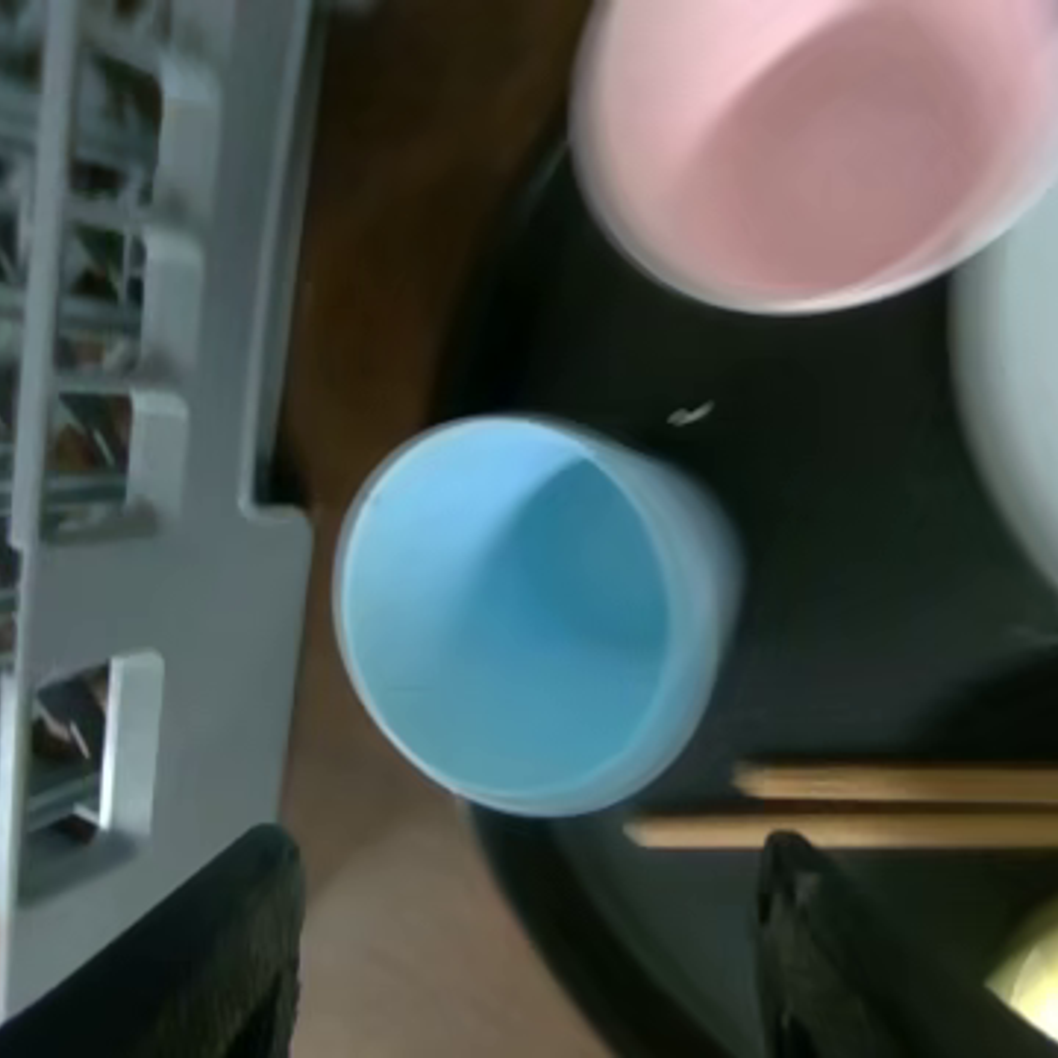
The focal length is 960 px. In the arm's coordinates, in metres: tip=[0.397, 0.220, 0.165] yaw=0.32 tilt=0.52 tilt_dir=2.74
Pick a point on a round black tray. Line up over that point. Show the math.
Round black tray: at (918, 656)
Where the gripper would land: (781, 609)
Error right in the image ≈ 0.034 m
Error up in the image ≈ -0.009 m
Image right, in the arm's axes = (cos(yaw), sin(yaw)) = (cos(0.32), sin(0.32)) = (0.949, 0.315)
Image up, in the arm's axes = (-sin(yaw), cos(yaw)) = (-0.315, 0.949)
Move = error right * image right + error up * image up = 0.034 * (0.949, 0.315) + (-0.009) * (-0.315, 0.949) = (0.035, 0.002) m
New position = tip + move = (0.397, 0.220) + (0.035, 0.002) = (0.432, 0.222) m
Distance to move = sqrt(0.035^2 + 0.002^2) = 0.035 m
Lined up before moving (within 0.02 m)? 0.035 >= 0.02, so no
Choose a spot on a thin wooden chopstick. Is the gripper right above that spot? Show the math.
Thin wooden chopstick: at (1053, 789)
Where the gripper would land: (781, 609)
Error right in the image ≈ 0.064 m
Error up in the image ≈ -0.037 m
Image right, in the arm's axes = (cos(yaw), sin(yaw)) = (cos(0.32), sin(0.32)) = (0.949, 0.315)
Image up, in the arm's axes = (-sin(yaw), cos(yaw)) = (-0.315, 0.949)
Move = error right * image right + error up * image up = 0.064 * (0.949, 0.315) + (-0.037) * (-0.315, 0.949) = (0.072, -0.015) m
New position = tip + move = (0.397, 0.220) + (0.072, -0.015) = (0.469, 0.205) m
Distance to move = sqrt(0.072^2 + (-0.015)^2) = 0.074 m
Lined up (within 0.02 m)? 0.074 >= 0.02, so no
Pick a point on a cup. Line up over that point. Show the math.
Cup: at (539, 553)
Where the gripper would land: (781, 609)
Error right in the image ≈ -0.058 m
Error up in the image ≈ 0.014 m
Image right, in the arm's axes = (cos(yaw), sin(yaw)) = (cos(0.32), sin(0.32)) = (0.949, 0.315)
Image up, in the arm's axes = (-sin(yaw), cos(yaw)) = (-0.315, 0.949)
Move = error right * image right + error up * image up = -0.058 * (0.949, 0.315) + 0.014 * (-0.315, 0.949) = (-0.059, -0.005) m
New position = tip + move = (0.397, 0.220) + (-0.059, -0.005) = (0.338, 0.215) m
Distance to move = sqrt((-0.059)^2 + (-0.005)^2) = 0.059 m
Lined up before moving (within 0.02 m)? 0.059 >= 0.02, so no
